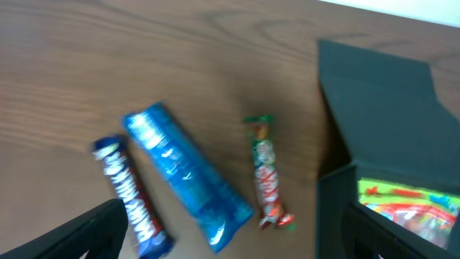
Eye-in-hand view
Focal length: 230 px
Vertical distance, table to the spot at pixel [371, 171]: 75 mm.
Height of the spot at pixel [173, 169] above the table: 38 mm.
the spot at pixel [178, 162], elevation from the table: 41 mm.
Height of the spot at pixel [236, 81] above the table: 0 mm.
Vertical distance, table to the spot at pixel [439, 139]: 50 mm.
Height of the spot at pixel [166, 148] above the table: 42 mm.
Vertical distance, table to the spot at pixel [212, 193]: 37 mm.
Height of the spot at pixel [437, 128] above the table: 39 mm.
